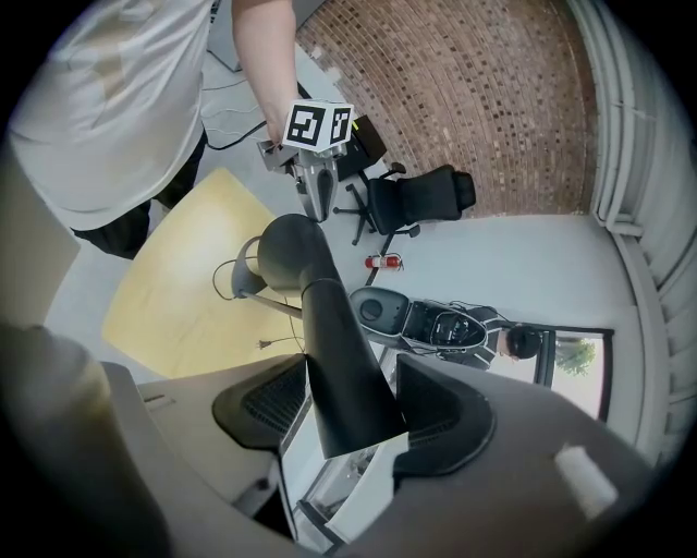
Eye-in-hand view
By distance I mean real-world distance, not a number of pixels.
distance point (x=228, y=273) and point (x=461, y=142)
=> 194.2 cm.
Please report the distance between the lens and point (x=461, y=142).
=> 108.6 cm.
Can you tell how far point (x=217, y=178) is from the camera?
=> 37.5 cm.
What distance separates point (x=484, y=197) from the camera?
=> 137.9 cm.
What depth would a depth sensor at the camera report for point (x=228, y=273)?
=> 42.1 cm.
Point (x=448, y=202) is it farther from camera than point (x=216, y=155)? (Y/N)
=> Y.
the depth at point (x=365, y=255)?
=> 202.1 cm.
